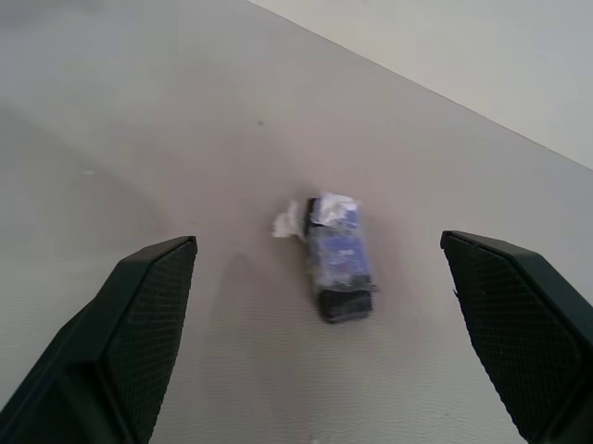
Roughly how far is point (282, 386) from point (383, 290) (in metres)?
0.04

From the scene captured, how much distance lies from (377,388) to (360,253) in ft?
0.13

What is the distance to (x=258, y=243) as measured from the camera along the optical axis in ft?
0.42

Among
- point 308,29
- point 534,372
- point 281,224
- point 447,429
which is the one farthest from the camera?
point 308,29

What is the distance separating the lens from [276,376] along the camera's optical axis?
0.10 m

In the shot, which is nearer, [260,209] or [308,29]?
[260,209]

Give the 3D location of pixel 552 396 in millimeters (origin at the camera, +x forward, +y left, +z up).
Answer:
(61, -44, -29)

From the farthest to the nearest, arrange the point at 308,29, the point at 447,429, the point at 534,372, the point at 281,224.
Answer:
the point at 308,29 → the point at 281,224 → the point at 447,429 → the point at 534,372

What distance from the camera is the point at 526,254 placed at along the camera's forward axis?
73 millimetres

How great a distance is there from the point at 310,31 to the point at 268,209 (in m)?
0.13

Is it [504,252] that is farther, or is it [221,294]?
[221,294]

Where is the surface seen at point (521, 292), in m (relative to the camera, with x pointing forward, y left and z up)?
(0.068, -0.043, -0.013)

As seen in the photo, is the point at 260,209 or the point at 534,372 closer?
the point at 534,372

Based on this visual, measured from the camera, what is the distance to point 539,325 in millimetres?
64

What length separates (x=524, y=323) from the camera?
6.7 cm

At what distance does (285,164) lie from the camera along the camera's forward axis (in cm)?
14.9

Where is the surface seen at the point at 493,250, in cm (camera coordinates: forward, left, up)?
(7.8, -4.4, -0.6)

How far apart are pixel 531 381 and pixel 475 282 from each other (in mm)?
24

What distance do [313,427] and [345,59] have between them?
173 millimetres

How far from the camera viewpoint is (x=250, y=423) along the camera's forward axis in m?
0.09

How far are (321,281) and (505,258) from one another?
0.184 feet

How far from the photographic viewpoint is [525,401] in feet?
0.22

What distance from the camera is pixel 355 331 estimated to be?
114 mm
